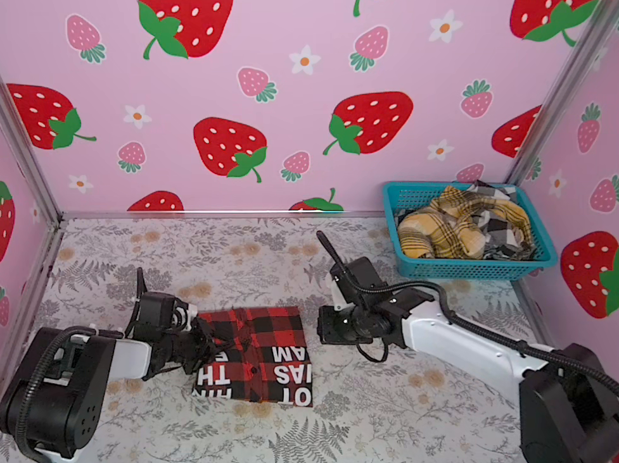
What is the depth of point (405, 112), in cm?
104.3
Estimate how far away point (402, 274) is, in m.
1.10
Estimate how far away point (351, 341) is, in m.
0.79
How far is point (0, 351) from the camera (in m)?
1.02
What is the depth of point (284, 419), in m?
0.89
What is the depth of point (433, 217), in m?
1.06
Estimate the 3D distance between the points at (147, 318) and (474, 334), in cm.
51.1
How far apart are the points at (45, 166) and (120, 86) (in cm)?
29.9
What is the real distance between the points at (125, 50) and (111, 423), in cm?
73.9
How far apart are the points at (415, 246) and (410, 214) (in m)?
0.11
